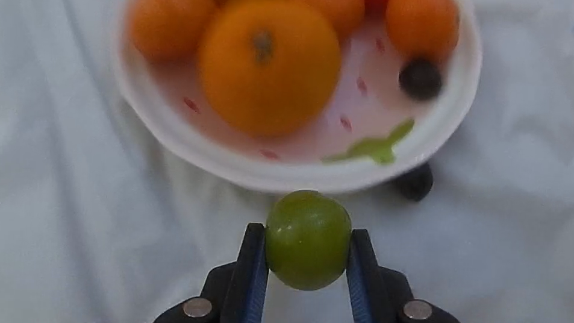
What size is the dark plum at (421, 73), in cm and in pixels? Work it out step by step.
True size ≈ 2.2 cm
Endpoints: (421, 58), (421, 101)
Size in the image = 101 - 58 = 43 px
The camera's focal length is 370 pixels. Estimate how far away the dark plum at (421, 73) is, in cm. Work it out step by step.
Distance from the camera = focal length · true size / size in the image = 370 · 2.2 / 43 = 18.9 cm
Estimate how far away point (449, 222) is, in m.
0.174
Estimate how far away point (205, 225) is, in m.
0.160
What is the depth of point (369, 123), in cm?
18.9
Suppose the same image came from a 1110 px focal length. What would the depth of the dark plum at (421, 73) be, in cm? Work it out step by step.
Distance from the camera = focal length · true size / size in the image = 1110 · 2.2 / 43 = 56.8 cm
